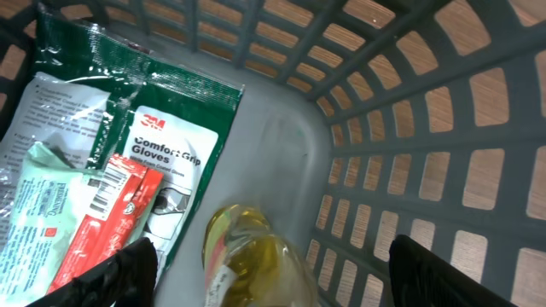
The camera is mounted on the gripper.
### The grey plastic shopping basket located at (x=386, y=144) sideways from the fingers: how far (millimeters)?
right: 69

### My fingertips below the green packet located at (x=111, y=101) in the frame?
Yes

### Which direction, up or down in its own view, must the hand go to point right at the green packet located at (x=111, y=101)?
up

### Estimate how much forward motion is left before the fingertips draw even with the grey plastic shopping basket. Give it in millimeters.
82

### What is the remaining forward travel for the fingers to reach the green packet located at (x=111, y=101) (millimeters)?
118

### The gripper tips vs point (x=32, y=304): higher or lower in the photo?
Higher

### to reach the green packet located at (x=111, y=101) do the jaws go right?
No

